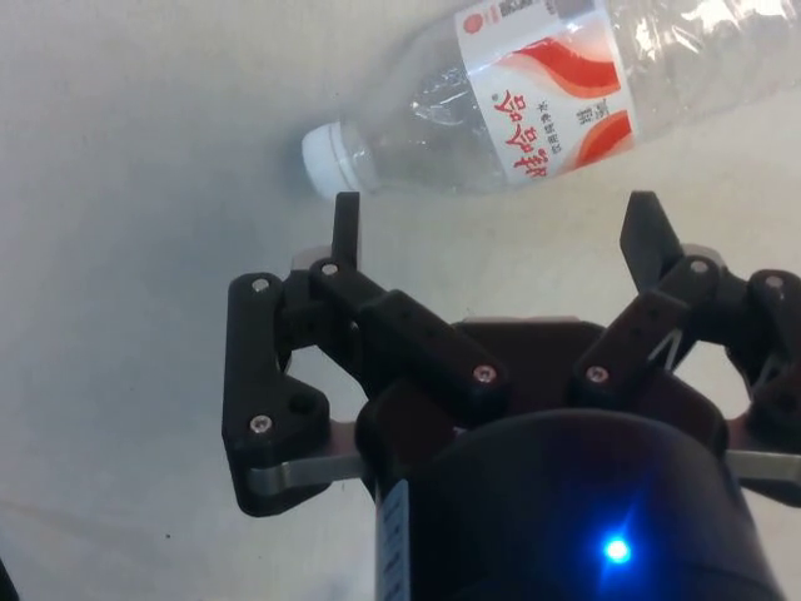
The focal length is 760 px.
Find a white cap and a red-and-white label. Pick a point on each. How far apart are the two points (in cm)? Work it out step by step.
White cap: at (327, 159), depth ≈ 29.4 cm
Red-and-white label: at (543, 63), depth ≈ 25.5 cm
Difference in the image plane ≈ 8.0 cm
Depth difference = 29.4 - 25.5 = 3.9 cm
Straight-line distance = √(difference in the image plane² + depth difference²) = √(8.0² + 3.9²) = 8.9 cm
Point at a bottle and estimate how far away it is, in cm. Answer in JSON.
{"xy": [518, 93], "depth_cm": 26.0}
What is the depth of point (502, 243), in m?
0.371
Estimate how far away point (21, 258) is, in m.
0.371
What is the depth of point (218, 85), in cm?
31.7
